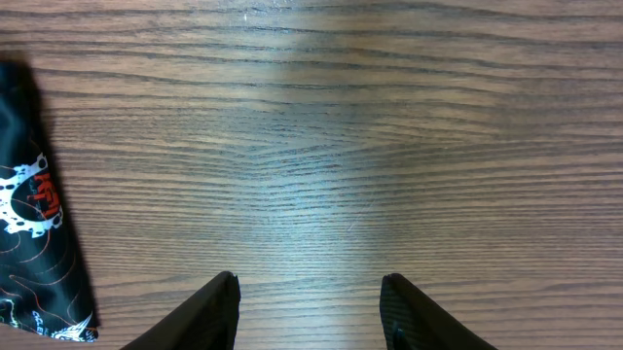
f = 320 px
I need the actual distance from the point at (24, 51) to the point at (499, 34), not the on-screen one. Answer in a sentence.
=> The point at (24, 51) and the point at (499, 34) sit about 195 millimeters from each other.
I need the actual distance from the point at (250, 242) to the point at (511, 176), not the on-screen one. Answer in a sentence.
=> The point at (250, 242) and the point at (511, 176) sit about 140 millimeters from each other.
I need the actual distance from the point at (474, 119) to the point at (401, 237), not the on-screen one. Answer in a sentence.
=> The point at (474, 119) and the point at (401, 237) sit about 73 millimeters from each other.
